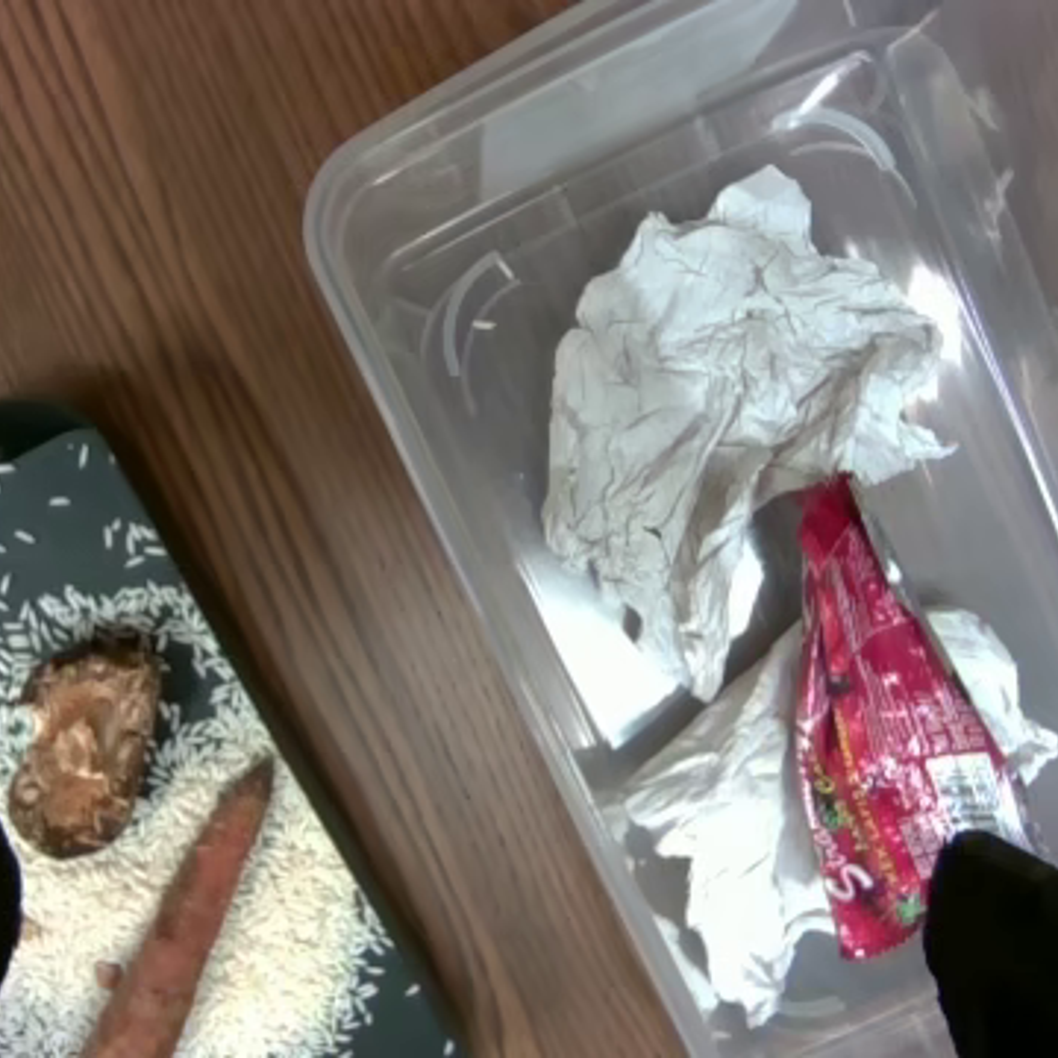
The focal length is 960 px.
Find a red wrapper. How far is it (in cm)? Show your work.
Position in the image: (906, 780)
Endpoints: (797, 731), (962, 691)
Size in the image = sqrt((962 - 797)^2 + (731 - 691)^2) = 170 px
True size ≈ 4.8 cm
Distance = focal length * true size / size in the image = 960 * 4.8 / 170 = 27.1 cm
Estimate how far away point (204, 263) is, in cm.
29.0
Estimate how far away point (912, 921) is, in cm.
27.6
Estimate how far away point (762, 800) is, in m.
0.280
